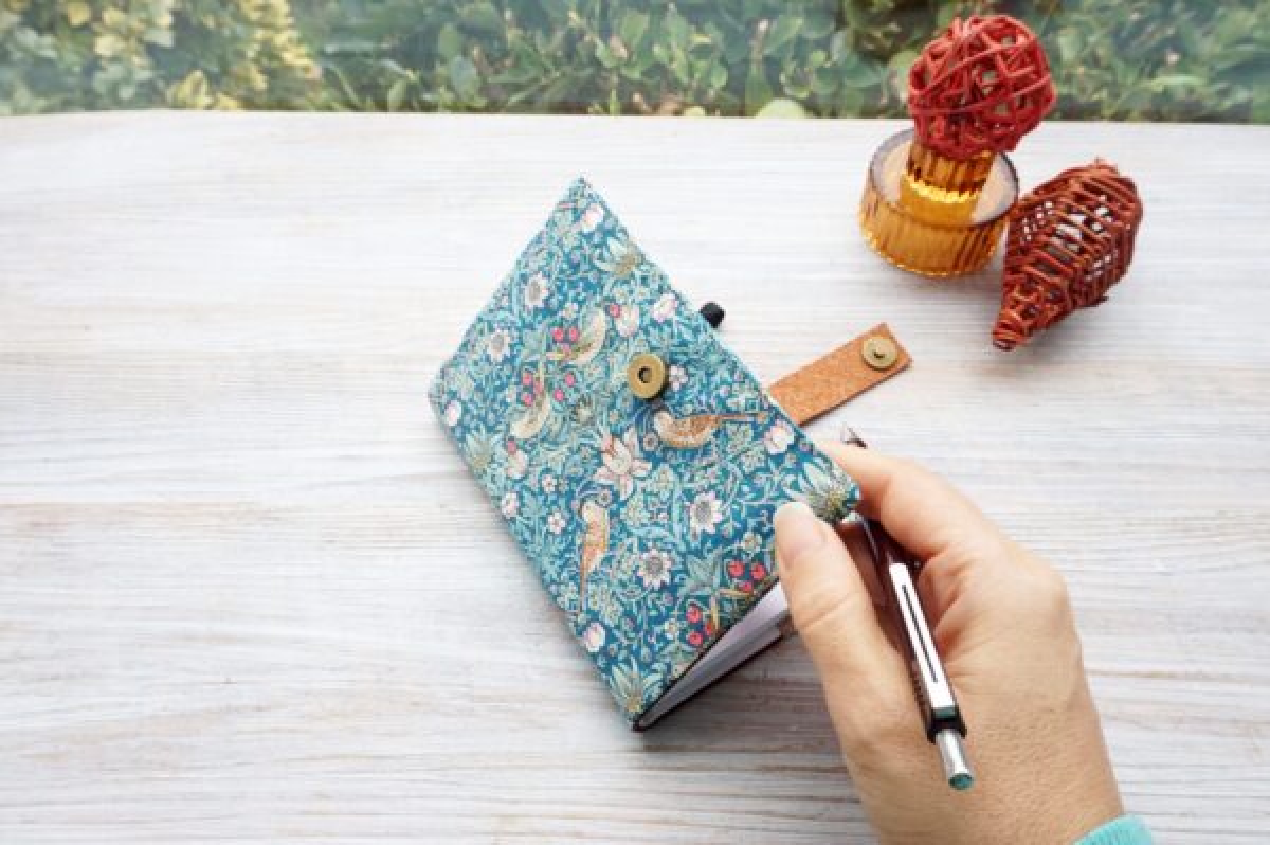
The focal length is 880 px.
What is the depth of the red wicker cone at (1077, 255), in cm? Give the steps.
Edges: (1115, 166), (994, 346)
Real size ≈ 9.6 cm
Apparent size = √((1115 - 994)² + (346 - 166)²) = 217 px
Distance = focal length · real size / apparent size = 880 · 9.6 / 217 = 38.9 cm
